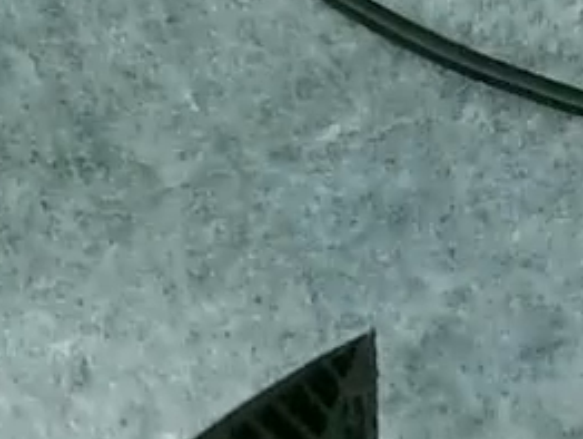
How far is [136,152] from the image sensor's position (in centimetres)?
18.1

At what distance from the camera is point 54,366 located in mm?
197

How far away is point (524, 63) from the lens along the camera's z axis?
0.163 meters

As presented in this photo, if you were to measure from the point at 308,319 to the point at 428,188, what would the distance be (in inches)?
1.32

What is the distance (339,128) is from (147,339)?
0.055 metres

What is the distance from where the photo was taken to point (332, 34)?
0.550ft

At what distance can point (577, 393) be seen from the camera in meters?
0.180

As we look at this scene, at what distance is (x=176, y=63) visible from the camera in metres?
0.174

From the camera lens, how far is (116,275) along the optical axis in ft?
0.620

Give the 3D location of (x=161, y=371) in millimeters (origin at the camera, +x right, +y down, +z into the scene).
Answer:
(-24, 28, 193)

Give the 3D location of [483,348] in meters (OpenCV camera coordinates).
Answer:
(0.035, 0.023, 0.179)

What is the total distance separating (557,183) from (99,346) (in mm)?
90

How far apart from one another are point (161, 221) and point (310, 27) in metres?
0.044

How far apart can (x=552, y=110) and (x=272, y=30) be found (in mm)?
49

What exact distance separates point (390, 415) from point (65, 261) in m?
0.066

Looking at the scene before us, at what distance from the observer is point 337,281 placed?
7.11 inches

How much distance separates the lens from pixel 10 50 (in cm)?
17.9

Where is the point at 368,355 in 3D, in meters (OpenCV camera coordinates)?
(0.010, 0.017, 0.125)
